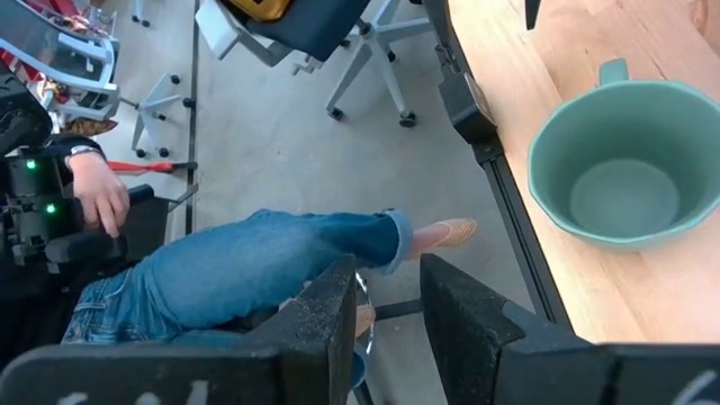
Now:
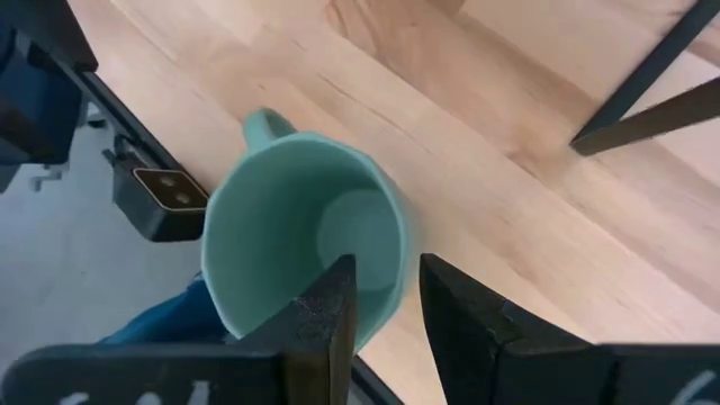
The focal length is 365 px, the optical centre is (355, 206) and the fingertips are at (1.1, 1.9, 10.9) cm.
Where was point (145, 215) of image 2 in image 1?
[460, 107]
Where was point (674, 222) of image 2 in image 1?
out of view
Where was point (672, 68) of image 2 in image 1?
out of view
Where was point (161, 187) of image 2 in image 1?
[475, 92]
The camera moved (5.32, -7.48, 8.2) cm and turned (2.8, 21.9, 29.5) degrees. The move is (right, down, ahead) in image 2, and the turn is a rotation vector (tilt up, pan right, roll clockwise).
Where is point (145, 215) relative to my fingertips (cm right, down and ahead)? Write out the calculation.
In image 1: (460, 107)
Lens distortion: small
With the camera's turn undone = (460, 107) rotated by (-2.8, -21.9, -29.5) degrees = (267, 123)
Disparity in x = 267 − 145 = 122 px
Pixels from centre = 267 − 355 = -88 px
Depth = (focal length × move right − pixels from centre × move ahead) ÷ disparity = (365 × 5.32 − (-88) × 8.2) ÷ 122 = (1941.8 − (-721.6)) ÷ 122 = 2663.4 ÷ 122 = 21.8 cm
Right of the camera ≈ -12.7 cm
Down from the camera ≈ 0.5 cm
Offset = (right, down, depth) − fingertips = (-12.7, 0.5, 21.8) − (1.1, 1.9, 10.9) = (-13.8, -1.4, 10.9) cm
Between the fingers? no
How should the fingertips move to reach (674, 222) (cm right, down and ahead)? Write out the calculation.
In image 1: out of view, so can't triangulate
Depth ≈ 16.9 cm
Right of the camera ≈ 15.0 cm
Down from the camera ≈ 0.7 cm
Offset = (right, down, depth) − fingertips = (15.0, 0.7, 16.9) − (1.1, 1.9, 10.9) = (13.9, -1.2, 6.0) cm
Between the fingers? no
